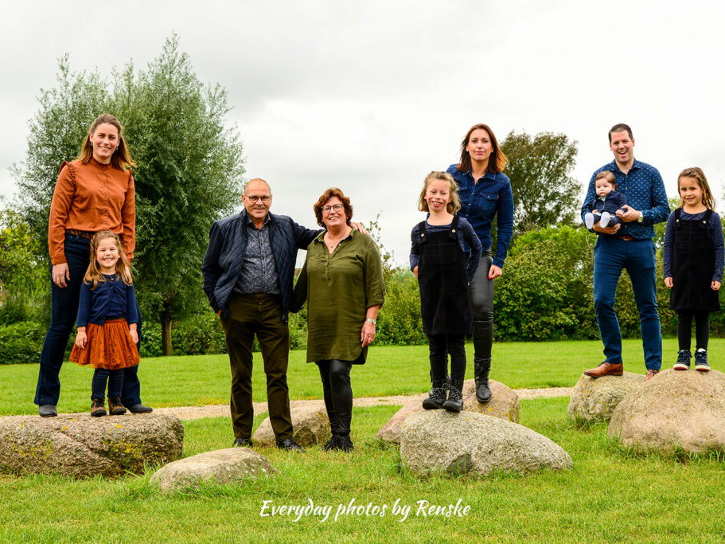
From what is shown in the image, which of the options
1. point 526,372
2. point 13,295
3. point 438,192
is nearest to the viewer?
point 438,192

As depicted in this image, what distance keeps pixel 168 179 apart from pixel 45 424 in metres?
17.5

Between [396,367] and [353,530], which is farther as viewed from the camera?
[396,367]

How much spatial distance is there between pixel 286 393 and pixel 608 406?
3.54 m

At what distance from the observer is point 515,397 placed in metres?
7.18

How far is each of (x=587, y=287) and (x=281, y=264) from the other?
27.9m

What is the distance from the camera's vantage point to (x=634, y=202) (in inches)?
271

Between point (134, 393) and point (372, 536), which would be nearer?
point (372, 536)

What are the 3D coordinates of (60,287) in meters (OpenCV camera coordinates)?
(-2.63, 0.13, 5.94)

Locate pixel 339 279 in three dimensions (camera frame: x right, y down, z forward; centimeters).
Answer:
(-21, 7, 626)

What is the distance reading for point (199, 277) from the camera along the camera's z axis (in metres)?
23.8

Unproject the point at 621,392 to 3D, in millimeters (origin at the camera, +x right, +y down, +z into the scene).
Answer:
(2843, 1317, 7441)

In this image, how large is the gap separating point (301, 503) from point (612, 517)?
2.06 metres

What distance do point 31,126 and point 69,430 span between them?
2013cm

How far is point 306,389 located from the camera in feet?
43.1

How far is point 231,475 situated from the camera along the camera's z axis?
509 cm

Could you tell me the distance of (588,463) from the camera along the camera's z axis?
5797mm

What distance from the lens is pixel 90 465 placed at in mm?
5689

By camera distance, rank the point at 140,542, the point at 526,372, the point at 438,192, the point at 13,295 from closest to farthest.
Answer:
1. the point at 140,542
2. the point at 438,192
3. the point at 526,372
4. the point at 13,295

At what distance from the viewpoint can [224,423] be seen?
361 inches

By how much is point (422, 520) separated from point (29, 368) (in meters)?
17.7

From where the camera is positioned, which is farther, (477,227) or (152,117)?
(152,117)

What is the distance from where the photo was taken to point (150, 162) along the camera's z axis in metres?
21.6
